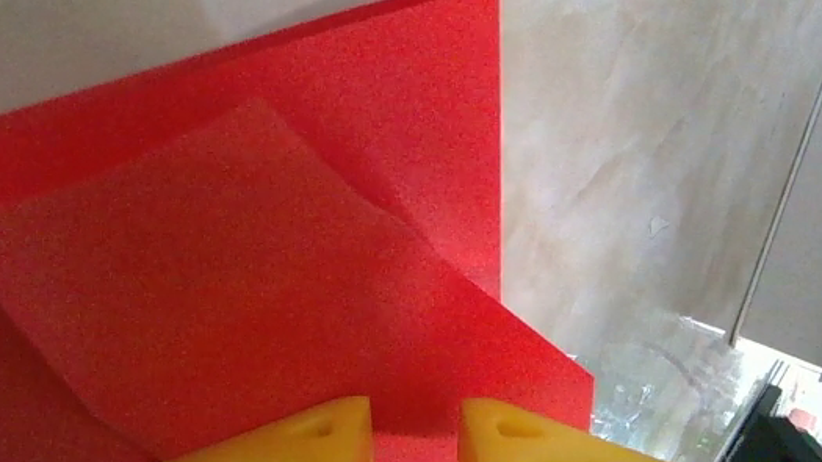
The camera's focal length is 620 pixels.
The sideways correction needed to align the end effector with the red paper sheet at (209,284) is 22 millimeters to the left.
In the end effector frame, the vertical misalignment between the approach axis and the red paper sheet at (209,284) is 35 millimeters up.
